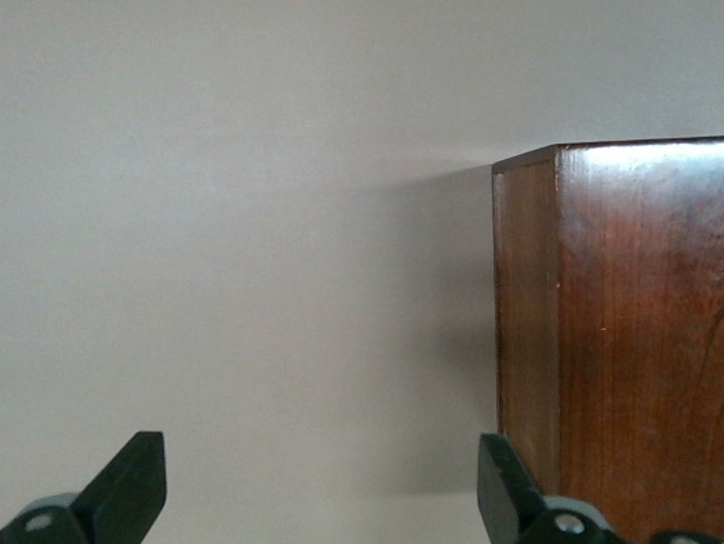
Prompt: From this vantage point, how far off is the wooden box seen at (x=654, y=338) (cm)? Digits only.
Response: 44.1

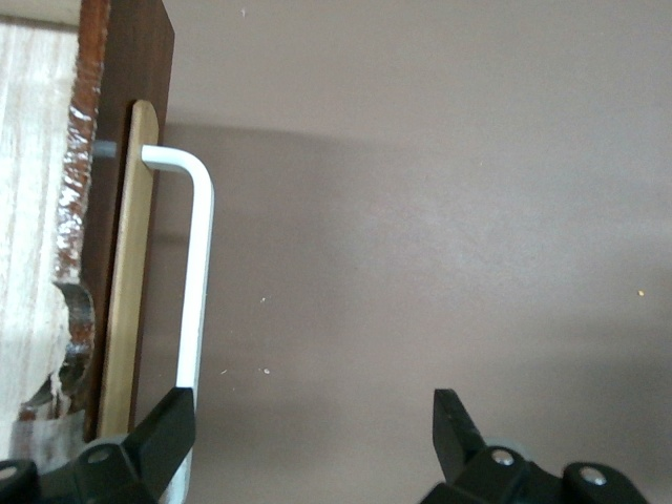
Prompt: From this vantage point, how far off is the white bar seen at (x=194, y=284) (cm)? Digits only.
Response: 16.5

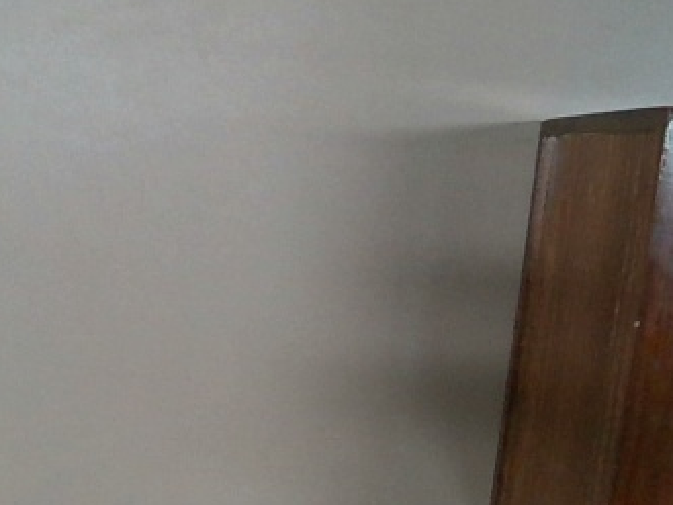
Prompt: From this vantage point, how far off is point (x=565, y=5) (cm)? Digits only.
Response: 62.9

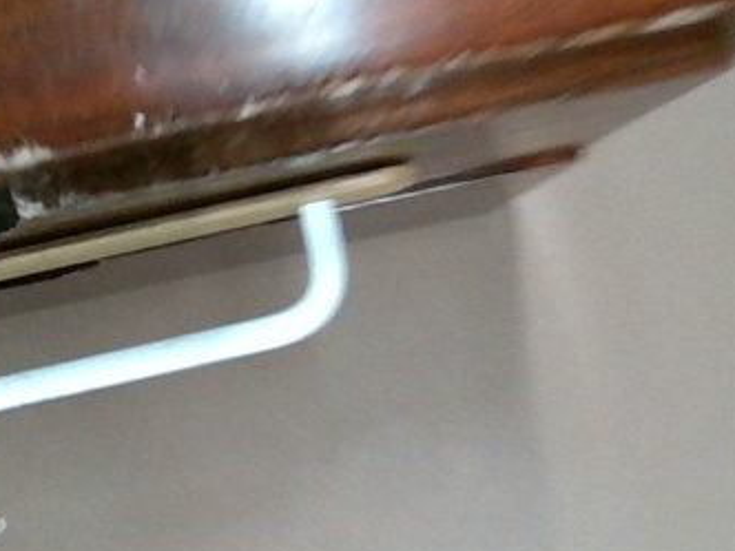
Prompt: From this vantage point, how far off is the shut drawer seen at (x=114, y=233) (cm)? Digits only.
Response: 18.3

